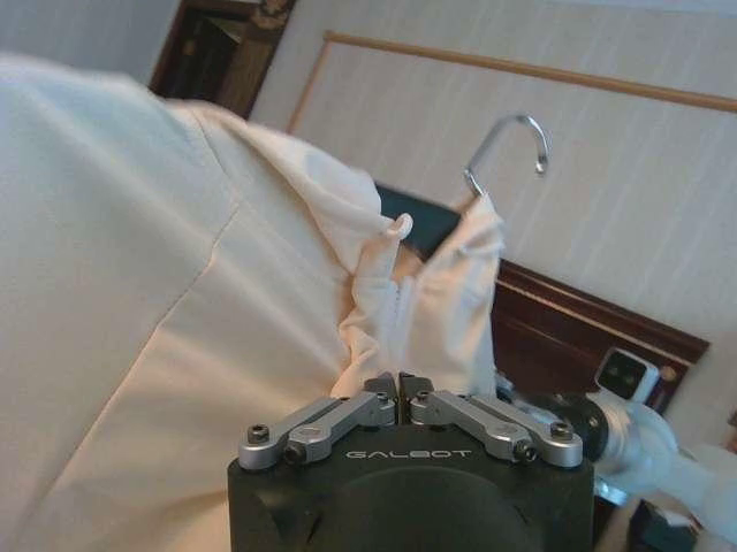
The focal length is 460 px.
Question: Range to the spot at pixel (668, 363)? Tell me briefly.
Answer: Measured from the camera, the spot at pixel (668, 363) is 151.7 cm away.

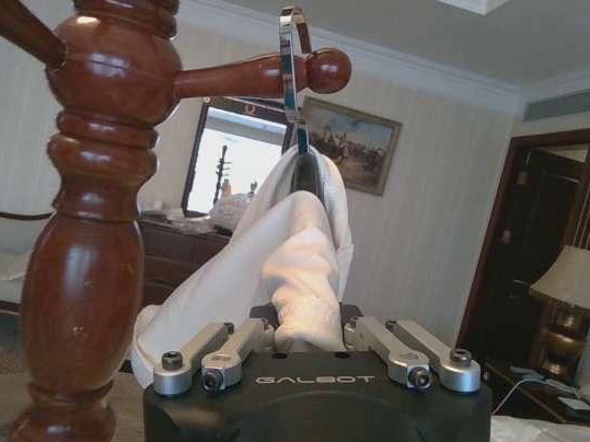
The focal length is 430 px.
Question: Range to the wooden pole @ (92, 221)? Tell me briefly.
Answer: Measured from the camera, the wooden pole @ (92, 221) is 28.9 cm away.

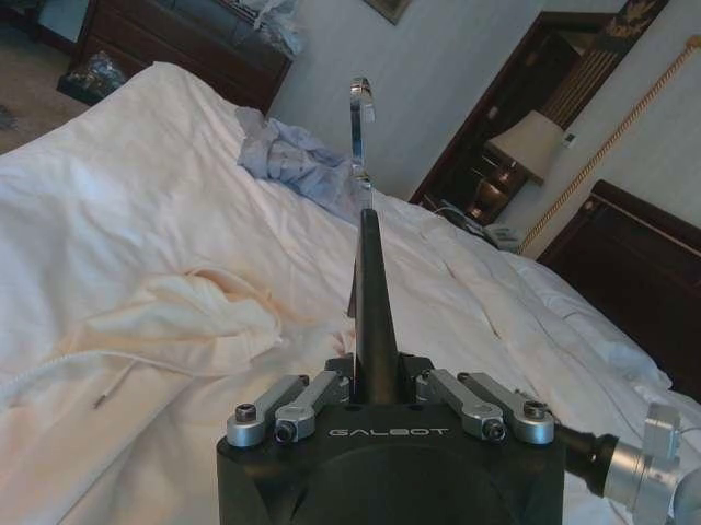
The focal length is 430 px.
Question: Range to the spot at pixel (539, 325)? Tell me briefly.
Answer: Measured from the camera, the spot at pixel (539, 325) is 121.3 cm away.

